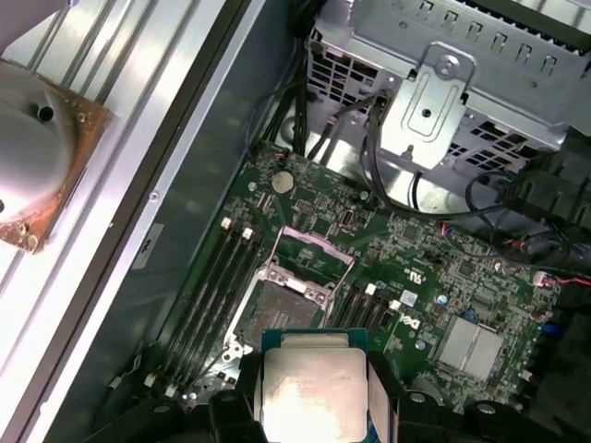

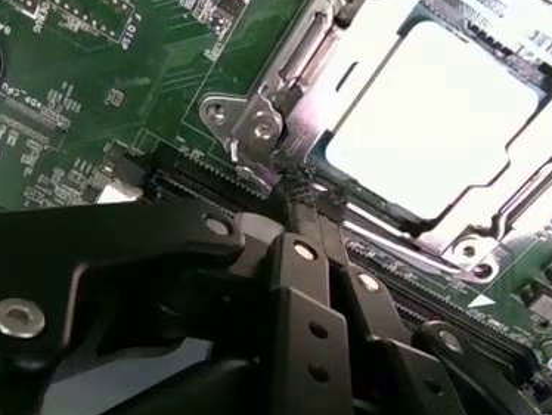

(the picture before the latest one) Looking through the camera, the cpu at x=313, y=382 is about 0.15 m away.
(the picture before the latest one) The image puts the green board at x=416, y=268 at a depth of 0.33 m.
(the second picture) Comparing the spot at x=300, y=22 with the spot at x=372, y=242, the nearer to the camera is the spot at x=300, y=22.
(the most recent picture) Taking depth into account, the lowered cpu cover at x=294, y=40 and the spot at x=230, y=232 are 0.06 m apart.
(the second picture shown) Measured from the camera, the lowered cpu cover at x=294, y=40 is 0.15 m away.
